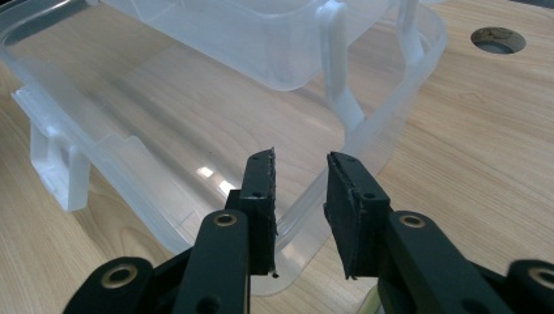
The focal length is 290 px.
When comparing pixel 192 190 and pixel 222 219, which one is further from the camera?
pixel 192 190

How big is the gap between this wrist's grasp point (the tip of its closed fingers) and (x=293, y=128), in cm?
15.3

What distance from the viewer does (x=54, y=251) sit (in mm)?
216

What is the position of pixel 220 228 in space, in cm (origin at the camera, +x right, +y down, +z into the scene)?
(-1.3, 1.7, 6.7)

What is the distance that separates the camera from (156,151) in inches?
10.46

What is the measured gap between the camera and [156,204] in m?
0.228

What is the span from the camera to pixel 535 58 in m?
0.279

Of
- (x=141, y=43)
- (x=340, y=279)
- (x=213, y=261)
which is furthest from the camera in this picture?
(x=141, y=43)

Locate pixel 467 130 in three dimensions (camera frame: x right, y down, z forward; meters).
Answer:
(0.161, -0.022, 0.238)

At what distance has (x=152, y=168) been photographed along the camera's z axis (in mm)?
254

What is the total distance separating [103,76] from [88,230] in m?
0.209

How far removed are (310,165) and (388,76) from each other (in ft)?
0.440

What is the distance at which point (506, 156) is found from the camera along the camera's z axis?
0.720 feet

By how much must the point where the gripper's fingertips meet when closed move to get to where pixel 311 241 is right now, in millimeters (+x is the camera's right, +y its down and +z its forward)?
(16, 52, 85)

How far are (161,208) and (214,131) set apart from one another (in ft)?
0.282

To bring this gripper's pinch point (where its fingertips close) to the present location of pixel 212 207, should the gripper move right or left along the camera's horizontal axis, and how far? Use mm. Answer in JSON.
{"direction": "left", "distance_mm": 59}

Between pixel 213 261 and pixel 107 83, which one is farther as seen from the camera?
pixel 107 83

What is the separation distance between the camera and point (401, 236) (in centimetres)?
6.4

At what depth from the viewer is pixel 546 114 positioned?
0.238 metres

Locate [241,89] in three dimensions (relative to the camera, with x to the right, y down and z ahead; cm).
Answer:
(-3.8, -7.1, 30.3)

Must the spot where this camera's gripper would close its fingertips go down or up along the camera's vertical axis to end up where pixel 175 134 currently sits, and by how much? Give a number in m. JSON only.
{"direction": "up", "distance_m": 0.028}

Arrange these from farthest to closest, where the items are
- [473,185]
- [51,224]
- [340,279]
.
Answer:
1. [51,224]
2. [473,185]
3. [340,279]

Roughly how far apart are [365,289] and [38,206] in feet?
0.894

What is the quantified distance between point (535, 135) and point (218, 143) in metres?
0.264

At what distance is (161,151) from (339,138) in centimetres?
16.3

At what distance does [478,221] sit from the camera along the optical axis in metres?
0.193
